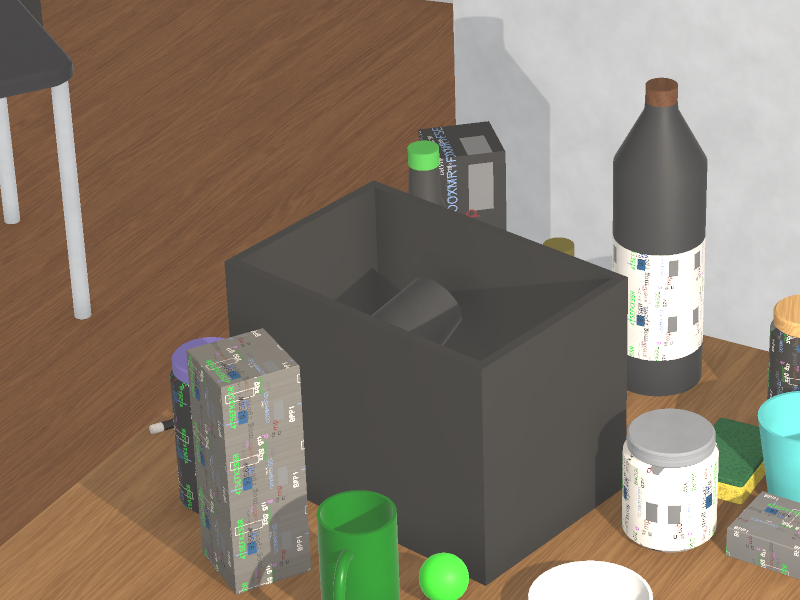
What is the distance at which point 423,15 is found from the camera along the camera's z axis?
5641mm

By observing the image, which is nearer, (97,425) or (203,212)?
(97,425)

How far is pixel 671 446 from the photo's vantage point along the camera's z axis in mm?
2397

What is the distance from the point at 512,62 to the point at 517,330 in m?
0.569

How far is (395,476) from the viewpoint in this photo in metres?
2.428

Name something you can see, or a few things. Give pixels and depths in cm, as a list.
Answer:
- bottle [661, 244]: 258.2 cm
- ball [443, 577]: 235.8 cm

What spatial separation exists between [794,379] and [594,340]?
227 mm

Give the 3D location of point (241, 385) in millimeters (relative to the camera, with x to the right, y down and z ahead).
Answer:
(-132, 71, 2307)

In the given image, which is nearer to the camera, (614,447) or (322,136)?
(614,447)

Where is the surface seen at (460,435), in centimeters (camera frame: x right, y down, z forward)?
(5.1, 11.5, 234.6)

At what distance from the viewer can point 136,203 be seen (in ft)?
16.278

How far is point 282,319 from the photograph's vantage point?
244.7cm

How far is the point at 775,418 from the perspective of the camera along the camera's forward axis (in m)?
2.494

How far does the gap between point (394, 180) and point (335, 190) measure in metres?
0.111

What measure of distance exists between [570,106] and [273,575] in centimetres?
80.4

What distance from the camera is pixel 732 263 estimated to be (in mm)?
2993

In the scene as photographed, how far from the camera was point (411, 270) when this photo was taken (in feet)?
8.525

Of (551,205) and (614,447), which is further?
(551,205)
